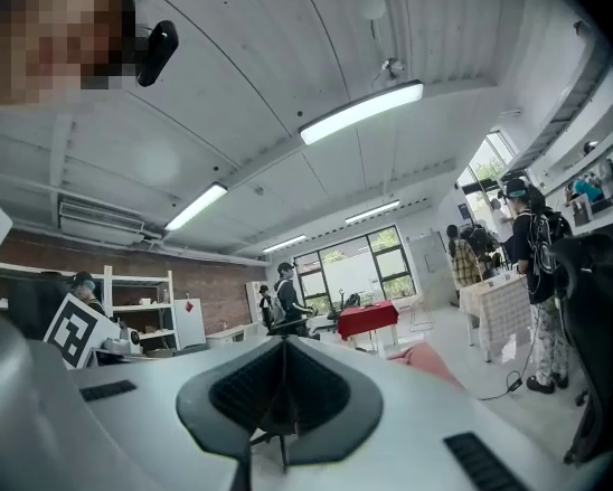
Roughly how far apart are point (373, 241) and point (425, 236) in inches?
62.48

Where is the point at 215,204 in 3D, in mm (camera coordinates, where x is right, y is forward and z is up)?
(-1486, 2494, 700)

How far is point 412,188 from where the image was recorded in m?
3.635

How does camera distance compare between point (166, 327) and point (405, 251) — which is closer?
point (166, 327)

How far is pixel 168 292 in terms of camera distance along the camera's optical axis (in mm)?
2134

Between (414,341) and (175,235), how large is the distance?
5028mm

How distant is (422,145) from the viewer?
227.2cm

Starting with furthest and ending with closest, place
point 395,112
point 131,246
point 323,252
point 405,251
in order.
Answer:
point 323,252
point 405,251
point 131,246
point 395,112

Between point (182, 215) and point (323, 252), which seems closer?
point (182, 215)

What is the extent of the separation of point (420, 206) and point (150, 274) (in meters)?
6.917

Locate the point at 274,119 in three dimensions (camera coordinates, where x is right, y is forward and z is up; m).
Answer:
(-0.292, 1.464, 1.285)

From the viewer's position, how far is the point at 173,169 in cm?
156.3

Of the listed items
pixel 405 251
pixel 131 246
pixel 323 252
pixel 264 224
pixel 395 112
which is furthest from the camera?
pixel 323 252

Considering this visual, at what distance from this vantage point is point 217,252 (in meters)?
4.387

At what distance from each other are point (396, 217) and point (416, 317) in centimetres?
283.7

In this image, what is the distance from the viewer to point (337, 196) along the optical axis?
10.915 ft

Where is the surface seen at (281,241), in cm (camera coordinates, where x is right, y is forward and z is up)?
(-72.7, 482.4, 13.4)

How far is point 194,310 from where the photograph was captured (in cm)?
247.5

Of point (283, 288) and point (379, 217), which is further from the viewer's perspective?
point (379, 217)

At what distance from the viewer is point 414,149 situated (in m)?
2.334

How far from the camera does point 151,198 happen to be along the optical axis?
179.7cm

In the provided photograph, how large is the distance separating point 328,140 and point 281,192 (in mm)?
1160

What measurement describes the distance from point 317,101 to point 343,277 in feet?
15.740
